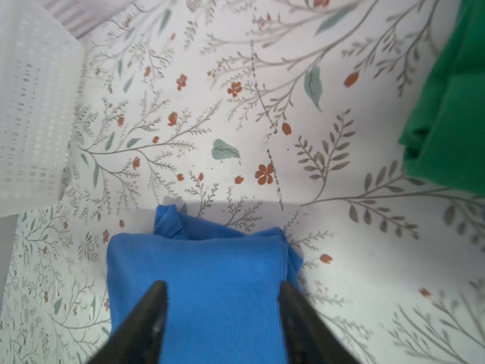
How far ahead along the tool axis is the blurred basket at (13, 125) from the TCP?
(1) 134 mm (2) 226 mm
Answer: (2)
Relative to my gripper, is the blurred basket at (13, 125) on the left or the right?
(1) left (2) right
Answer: (1)
